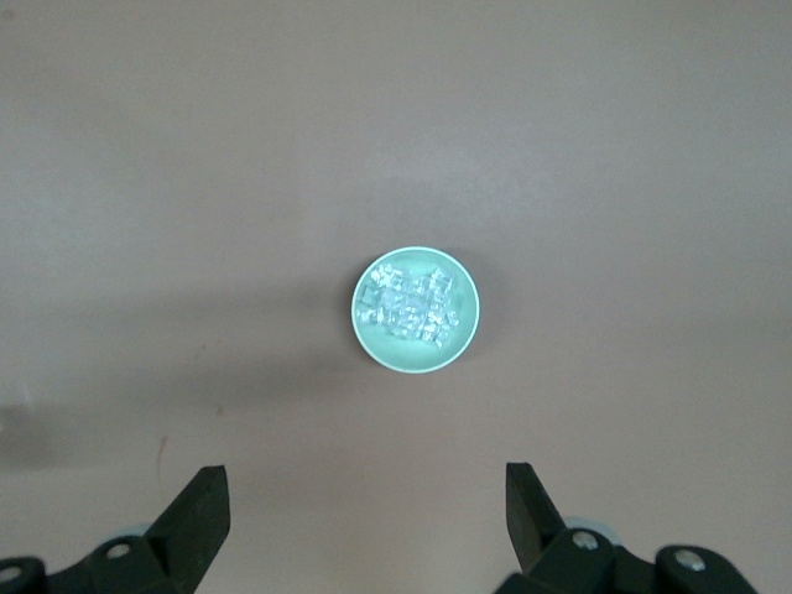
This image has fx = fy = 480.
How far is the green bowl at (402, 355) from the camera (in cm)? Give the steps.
Physical size ≈ 13.8 cm
Edge pixels: (415, 246), (415, 373)
Size in pixels = 373 - 246 = 127 px
Distance = focal length · physical size / size in pixels = 480 · 13.8 / 127 = 52.2 cm
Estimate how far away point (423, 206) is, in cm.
54.3
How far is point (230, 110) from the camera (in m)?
0.519
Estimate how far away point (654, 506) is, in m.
0.608
